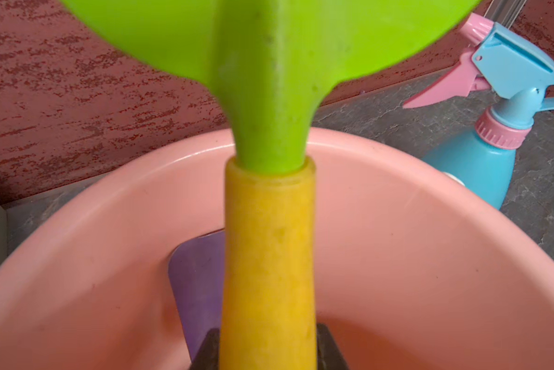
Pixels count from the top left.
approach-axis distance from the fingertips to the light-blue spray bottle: 139 millimetres
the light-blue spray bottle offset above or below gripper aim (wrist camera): 50 millimetres up
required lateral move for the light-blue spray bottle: Right
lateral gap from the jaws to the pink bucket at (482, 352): 90 millimetres to the right
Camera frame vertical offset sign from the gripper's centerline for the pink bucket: Down
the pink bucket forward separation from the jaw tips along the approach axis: 21 millimetres
